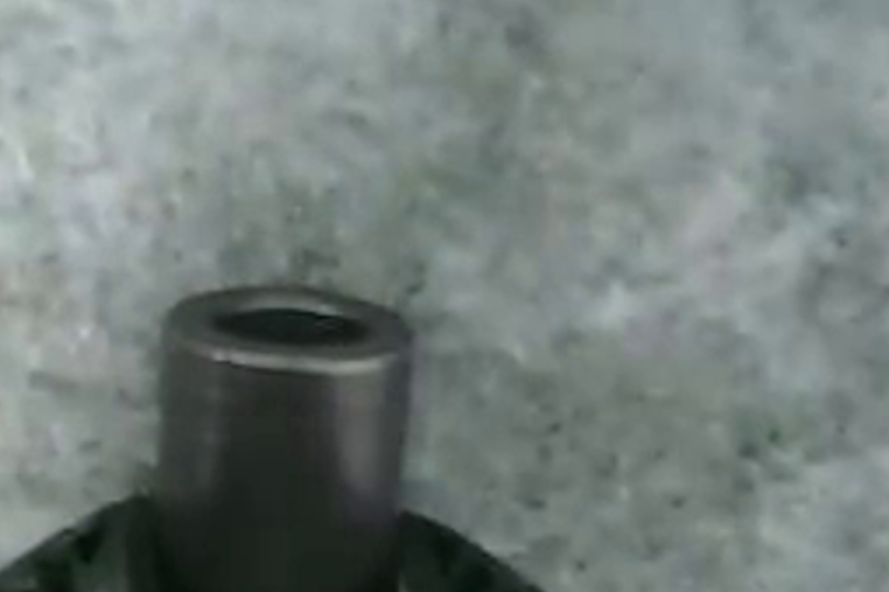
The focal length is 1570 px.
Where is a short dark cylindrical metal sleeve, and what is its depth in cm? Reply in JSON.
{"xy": [285, 401], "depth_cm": 11.1}
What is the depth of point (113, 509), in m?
0.123
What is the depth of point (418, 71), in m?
0.122
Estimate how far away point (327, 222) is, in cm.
12.5
